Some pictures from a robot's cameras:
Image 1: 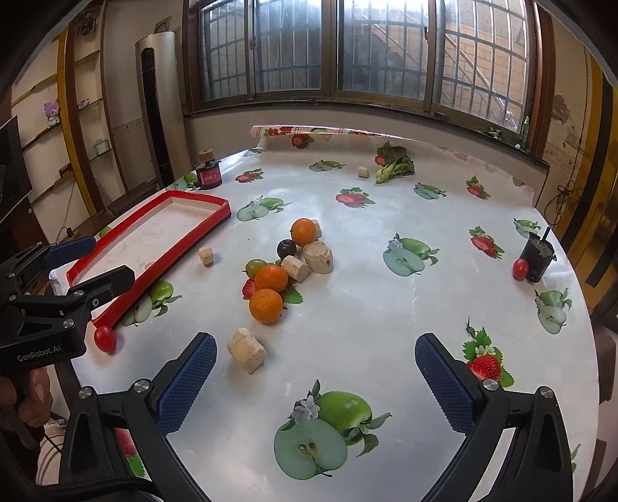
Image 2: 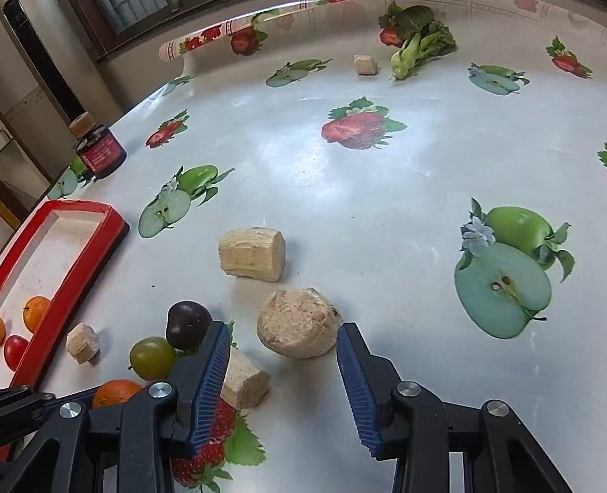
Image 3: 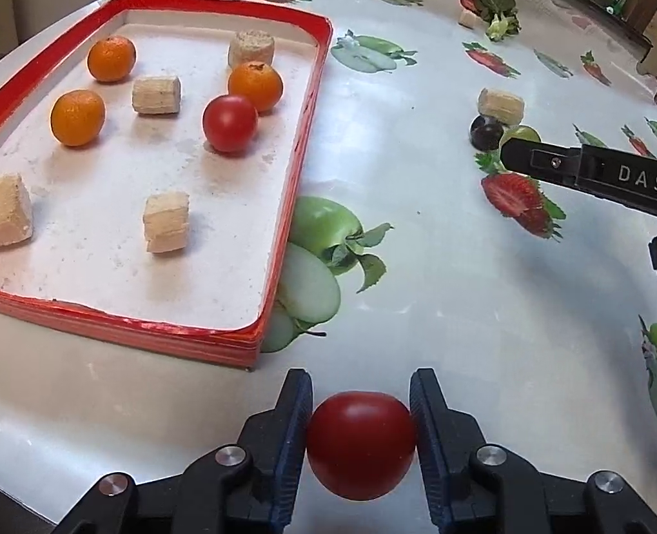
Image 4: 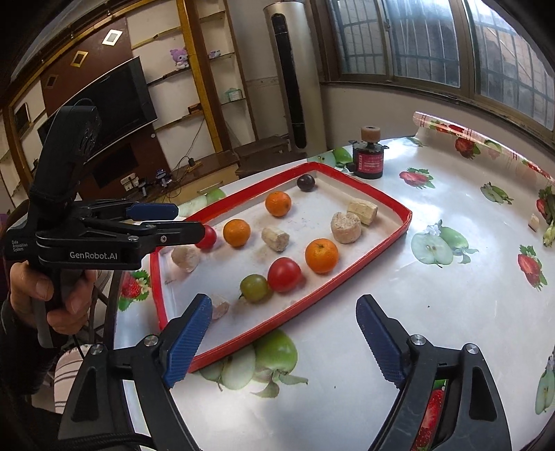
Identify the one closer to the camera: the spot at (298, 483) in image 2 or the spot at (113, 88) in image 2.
The spot at (298, 483) in image 2
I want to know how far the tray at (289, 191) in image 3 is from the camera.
Roughly 17.6 cm
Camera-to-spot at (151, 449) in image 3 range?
Roughly 12.2 cm
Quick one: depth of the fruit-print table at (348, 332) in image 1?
Roughly 23.5 cm
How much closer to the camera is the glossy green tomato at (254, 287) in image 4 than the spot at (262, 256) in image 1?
12.3 cm
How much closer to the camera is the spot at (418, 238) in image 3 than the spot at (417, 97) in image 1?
87.8 cm
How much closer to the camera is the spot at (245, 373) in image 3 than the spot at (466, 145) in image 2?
6.6 cm
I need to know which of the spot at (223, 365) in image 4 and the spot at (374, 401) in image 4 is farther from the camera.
The spot at (223, 365) in image 4
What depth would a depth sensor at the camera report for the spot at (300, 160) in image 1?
Roughly 61.9 cm
